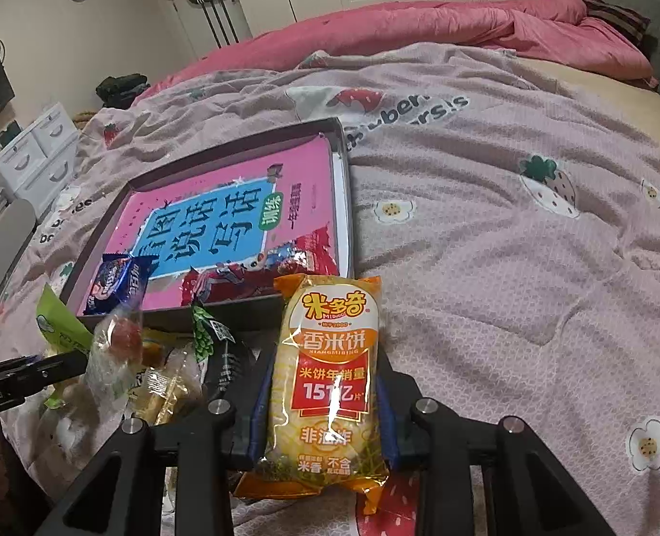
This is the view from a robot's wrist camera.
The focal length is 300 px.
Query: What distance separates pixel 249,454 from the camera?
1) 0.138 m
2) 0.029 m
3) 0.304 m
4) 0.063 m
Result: 4) 0.063 m
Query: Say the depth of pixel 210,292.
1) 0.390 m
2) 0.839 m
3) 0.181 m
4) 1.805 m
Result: 3) 0.181 m
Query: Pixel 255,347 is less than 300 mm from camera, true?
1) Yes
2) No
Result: 1) Yes
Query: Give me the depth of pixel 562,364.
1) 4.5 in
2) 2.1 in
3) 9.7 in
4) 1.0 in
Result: 1) 4.5 in
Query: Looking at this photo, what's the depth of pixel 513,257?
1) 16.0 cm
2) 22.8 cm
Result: 1) 16.0 cm
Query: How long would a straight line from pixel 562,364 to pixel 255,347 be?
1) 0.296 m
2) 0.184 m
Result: 2) 0.184 m
